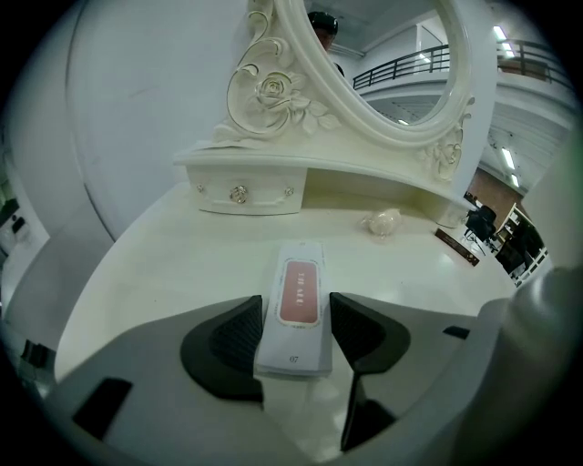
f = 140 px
What's the spatial distance between the point at column 186, row 246 and the point at column 223, row 209? Report lengths in millimeters. Roughly is fine. Use a full sentence.

The point at column 186, row 246 and the point at column 223, row 209 sit about 74 millimetres from each other.

What distance is the point at column 223, row 209 from the camera at? Report lengths in millimeters. Roughly is fine. Use a full sentence.

The point at column 223, row 209 sits 192 millimetres from the camera.

The point at column 386, row 130 closer than 100 millimetres to the lens?

No.

Could you tell me how far apart the point at column 294, row 287 and the point at column 383, row 124 really are? Report lengths in millimeters. Roughly is fine. Use a full sentence.

The actual distance between the point at column 294, row 287 and the point at column 383, row 124 is close to 342 millimetres.

Would you say the point at column 294, row 287 or the point at column 186, row 246 is farther from the camera? Use a full sentence.

From the camera's viewpoint, the farther of the point at column 294, row 287 and the point at column 186, row 246 is the point at column 186, row 246.

Between the point at column 322, row 318 and the point at column 383, row 124, which is at greater depth? Use a full sentence.

As for the point at column 322, row 318 and the point at column 383, row 124, the farther away is the point at column 383, row 124.

